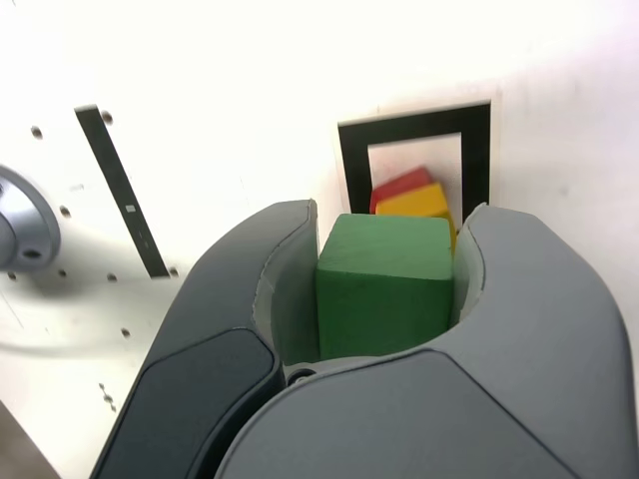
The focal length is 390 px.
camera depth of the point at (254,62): 10 in.
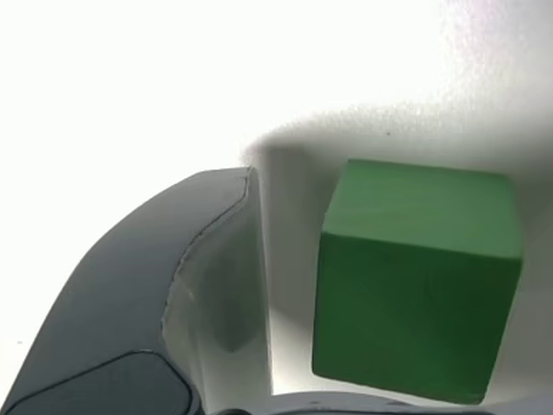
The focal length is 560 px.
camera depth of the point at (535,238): 6 in.
